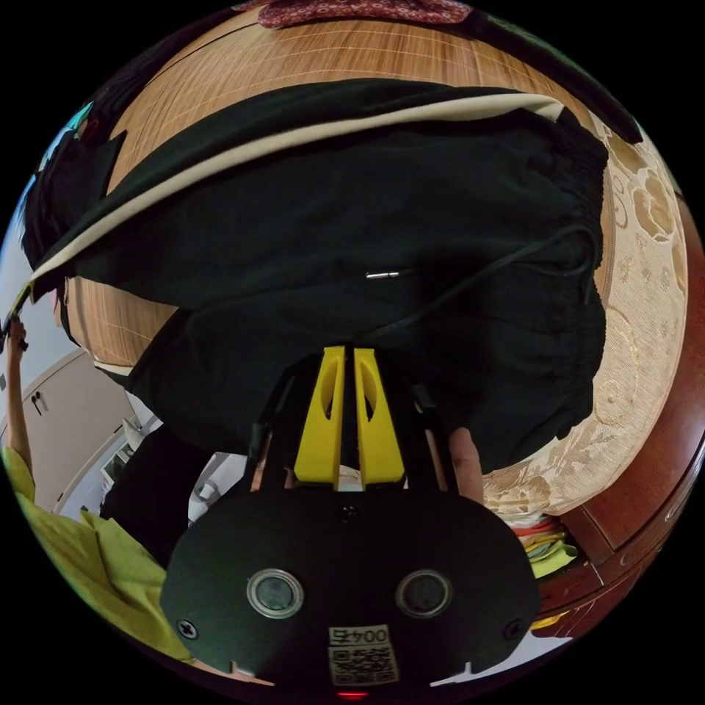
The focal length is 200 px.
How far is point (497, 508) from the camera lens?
272mm
